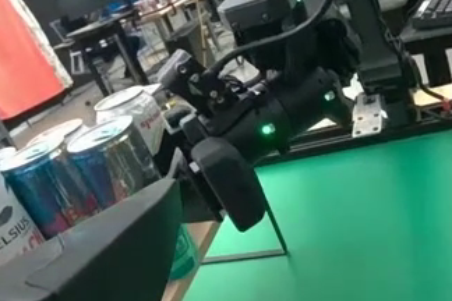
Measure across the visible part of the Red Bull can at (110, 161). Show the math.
Physical size: about 5.4 cm
Opposite edges: (82, 176), (144, 145)
Apparent size = sqrt((144 - 82)^2 + (176 - 145)^2) = 69 px
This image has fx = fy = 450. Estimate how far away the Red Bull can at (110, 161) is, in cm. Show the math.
Depth = focal length * physical size / apparent size = 450 * 5.4 / 69 = 35.2 cm
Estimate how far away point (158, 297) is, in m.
0.09
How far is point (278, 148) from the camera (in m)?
0.37
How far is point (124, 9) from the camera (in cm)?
423.6
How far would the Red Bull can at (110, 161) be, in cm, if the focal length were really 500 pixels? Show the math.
Depth = focal length * physical size / apparent size = 500 * 5.4 / 69 = 39.1 cm
